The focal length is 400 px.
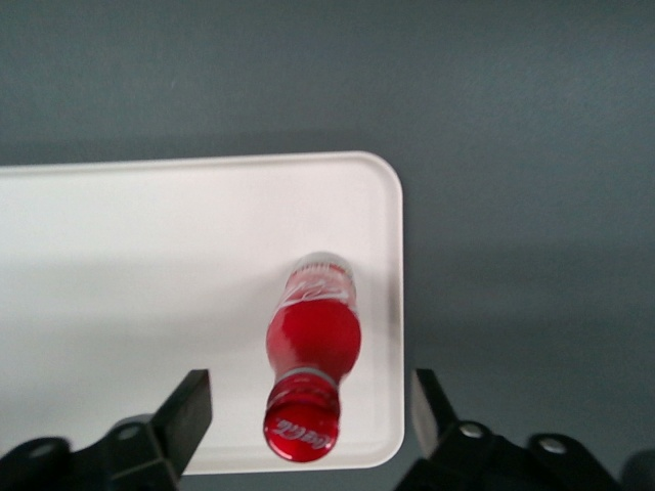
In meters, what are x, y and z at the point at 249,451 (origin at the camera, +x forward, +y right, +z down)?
(0.329, -0.070, 0.173)

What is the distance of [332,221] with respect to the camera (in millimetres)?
296

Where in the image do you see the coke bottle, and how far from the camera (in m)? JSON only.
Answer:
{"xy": [311, 338], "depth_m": 0.187}

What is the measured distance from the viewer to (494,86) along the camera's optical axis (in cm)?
28.2

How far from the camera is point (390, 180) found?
29.2 cm

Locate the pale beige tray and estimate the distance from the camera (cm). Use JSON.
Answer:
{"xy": [154, 287], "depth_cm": 30.2}

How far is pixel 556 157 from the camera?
29.2 centimetres

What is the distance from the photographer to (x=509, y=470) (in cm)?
9.1

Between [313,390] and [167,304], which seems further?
[167,304]

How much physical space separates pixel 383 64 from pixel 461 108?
6.5cm

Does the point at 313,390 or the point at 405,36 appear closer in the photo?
the point at 313,390

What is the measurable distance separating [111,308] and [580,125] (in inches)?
15.00

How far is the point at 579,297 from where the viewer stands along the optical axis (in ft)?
1.023

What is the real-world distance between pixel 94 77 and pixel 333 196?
0.617 ft

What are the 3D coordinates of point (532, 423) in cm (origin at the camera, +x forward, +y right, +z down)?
(33.1, 17.0, 15.1)

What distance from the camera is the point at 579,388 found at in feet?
1.069

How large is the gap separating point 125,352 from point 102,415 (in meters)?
0.060

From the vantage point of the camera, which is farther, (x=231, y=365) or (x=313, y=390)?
(x=231, y=365)

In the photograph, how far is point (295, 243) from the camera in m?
0.299
